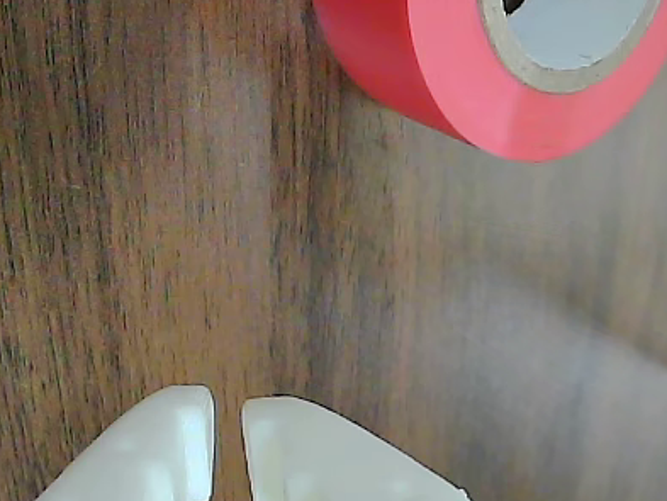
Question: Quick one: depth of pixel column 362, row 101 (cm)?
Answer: 16.6 cm

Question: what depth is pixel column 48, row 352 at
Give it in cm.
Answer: 15.1 cm

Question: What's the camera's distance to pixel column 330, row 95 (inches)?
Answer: 6.3 in

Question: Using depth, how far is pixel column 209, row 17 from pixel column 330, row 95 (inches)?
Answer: 1.3 in

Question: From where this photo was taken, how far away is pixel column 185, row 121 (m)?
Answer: 0.146 m

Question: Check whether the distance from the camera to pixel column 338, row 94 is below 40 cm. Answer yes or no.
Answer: Yes

